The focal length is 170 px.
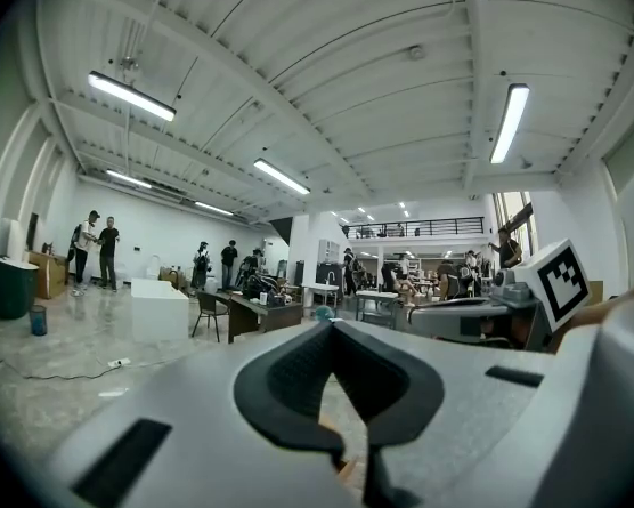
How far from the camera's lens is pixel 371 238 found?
16.907 feet

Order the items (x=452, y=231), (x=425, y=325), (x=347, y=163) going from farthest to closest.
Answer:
1. (x=452, y=231)
2. (x=347, y=163)
3. (x=425, y=325)

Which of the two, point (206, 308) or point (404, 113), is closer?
point (404, 113)

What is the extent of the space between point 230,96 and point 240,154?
1207mm

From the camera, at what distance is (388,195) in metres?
3.26

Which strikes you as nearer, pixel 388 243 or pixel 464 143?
pixel 464 143

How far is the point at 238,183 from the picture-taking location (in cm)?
359.8

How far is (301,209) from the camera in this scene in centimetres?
441.5

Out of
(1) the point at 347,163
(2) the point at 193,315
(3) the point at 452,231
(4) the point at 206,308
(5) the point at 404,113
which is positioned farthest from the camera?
(3) the point at 452,231

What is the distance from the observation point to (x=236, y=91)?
1.31m

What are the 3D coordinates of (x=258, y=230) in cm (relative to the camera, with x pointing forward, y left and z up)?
(549.4, 193.3, 76.6)

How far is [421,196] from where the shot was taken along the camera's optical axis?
2899mm

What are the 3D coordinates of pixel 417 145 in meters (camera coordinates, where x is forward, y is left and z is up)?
(1.850, -1.374, 1.479)

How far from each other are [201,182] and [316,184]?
2.83 m

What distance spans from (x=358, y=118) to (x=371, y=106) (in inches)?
8.77

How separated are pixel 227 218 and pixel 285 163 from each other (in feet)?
9.53

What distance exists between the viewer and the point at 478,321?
0.409 ft

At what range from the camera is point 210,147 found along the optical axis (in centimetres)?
231.3

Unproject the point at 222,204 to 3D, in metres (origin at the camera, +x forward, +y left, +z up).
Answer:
(4.431, 2.661, 1.330)

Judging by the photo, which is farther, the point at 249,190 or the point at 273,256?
the point at 273,256

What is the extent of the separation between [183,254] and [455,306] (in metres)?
5.54

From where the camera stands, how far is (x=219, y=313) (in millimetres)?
2254

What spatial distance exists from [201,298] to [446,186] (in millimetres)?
4458
